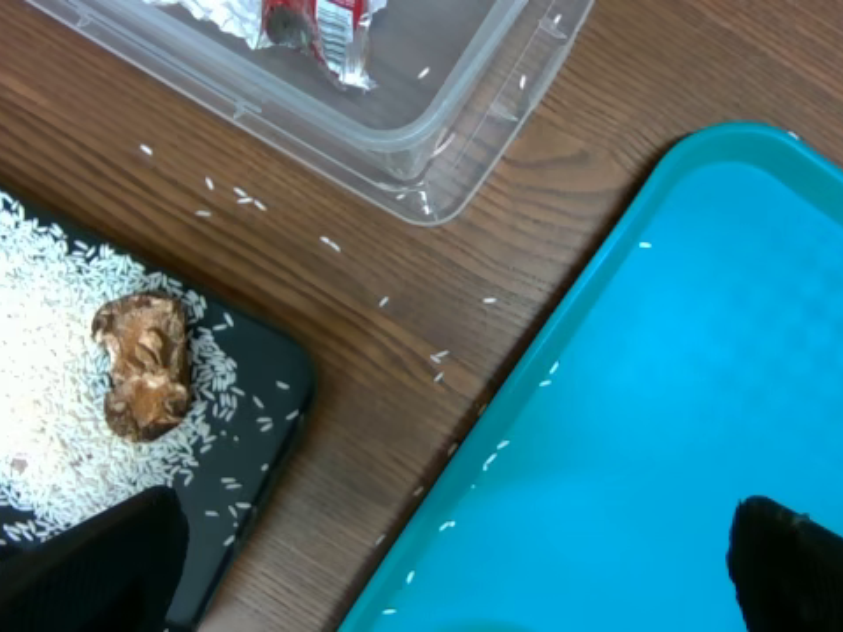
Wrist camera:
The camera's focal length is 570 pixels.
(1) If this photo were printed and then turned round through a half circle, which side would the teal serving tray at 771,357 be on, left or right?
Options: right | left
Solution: left
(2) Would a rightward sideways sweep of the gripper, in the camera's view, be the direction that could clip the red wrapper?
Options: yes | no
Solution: no
